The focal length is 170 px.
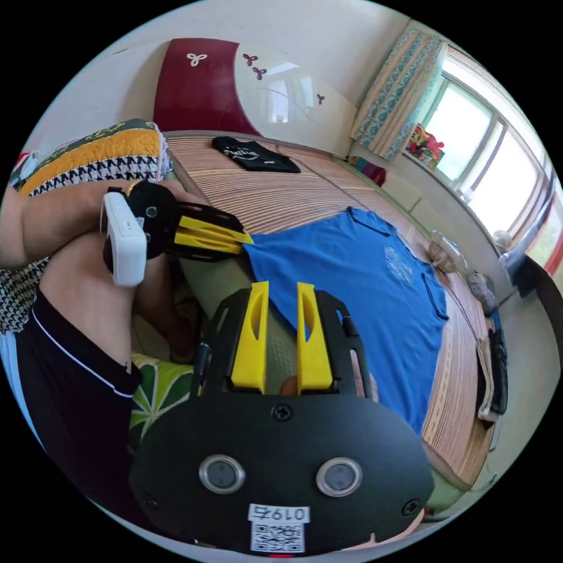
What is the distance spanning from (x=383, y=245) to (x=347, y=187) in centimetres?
66.6

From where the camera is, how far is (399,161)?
1368mm

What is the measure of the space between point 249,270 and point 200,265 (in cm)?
12.4

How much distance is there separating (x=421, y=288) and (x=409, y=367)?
38.5cm

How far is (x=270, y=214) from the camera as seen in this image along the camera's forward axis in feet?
1.539

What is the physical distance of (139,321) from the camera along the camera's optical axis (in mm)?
712

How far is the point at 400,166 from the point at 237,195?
7.206ft

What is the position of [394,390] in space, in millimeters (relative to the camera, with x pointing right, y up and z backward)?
(250, -231, -266)

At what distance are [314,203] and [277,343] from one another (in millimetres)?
549

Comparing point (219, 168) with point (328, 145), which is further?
point (328, 145)

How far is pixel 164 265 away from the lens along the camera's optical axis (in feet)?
1.358

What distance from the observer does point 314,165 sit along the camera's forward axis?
1072mm

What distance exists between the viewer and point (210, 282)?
35.3cm

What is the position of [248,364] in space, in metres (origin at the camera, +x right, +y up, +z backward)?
(-0.014, -0.034, -0.066)

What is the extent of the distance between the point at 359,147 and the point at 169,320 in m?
2.663

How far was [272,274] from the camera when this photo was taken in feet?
1.148

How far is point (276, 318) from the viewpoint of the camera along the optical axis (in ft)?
1.023

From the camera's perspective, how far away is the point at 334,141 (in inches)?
55.92

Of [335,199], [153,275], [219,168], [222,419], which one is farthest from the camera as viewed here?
[335,199]

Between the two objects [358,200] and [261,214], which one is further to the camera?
[358,200]

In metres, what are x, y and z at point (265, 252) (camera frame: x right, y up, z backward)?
(-0.034, 0.074, -0.368)

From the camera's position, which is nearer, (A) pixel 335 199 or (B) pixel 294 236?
(B) pixel 294 236

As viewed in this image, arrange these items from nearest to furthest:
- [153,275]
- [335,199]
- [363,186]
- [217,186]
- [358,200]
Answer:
[153,275]
[217,186]
[335,199]
[358,200]
[363,186]
